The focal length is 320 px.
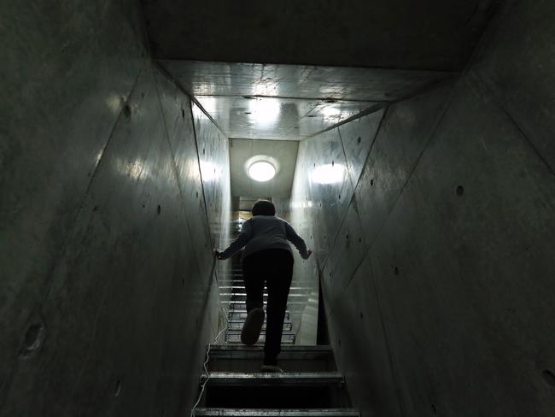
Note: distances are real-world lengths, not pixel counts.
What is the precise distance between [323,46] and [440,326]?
4.01ft

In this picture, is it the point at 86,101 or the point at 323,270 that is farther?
the point at 323,270

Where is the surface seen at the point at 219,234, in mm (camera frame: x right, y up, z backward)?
(-700, -312, -3861)

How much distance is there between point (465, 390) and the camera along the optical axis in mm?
1158

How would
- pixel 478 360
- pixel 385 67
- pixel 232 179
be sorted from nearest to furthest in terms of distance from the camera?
pixel 478 360 < pixel 385 67 < pixel 232 179

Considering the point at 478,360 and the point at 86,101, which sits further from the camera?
the point at 478,360

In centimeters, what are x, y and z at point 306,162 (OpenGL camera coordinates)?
(41, 64, -454)

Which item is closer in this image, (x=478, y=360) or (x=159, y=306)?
(x=478, y=360)

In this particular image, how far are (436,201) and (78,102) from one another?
4.22ft

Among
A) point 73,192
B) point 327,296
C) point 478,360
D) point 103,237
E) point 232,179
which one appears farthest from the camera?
point 232,179

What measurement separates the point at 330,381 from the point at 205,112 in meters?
2.27

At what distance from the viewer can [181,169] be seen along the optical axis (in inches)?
70.3

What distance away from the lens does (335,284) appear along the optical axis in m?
2.95

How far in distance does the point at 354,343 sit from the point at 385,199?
1.15m

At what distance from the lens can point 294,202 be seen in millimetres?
5891

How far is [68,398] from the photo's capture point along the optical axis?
0.75 metres

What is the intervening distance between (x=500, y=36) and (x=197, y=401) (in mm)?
2604

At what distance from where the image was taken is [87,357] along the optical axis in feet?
2.74

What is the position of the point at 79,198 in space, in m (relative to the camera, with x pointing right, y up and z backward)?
(-0.47, 0.02, -0.77)

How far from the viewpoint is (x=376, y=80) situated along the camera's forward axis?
1.50m

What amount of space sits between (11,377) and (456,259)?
131 cm

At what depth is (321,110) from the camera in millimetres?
2250

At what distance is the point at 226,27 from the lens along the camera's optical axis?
4.07 feet
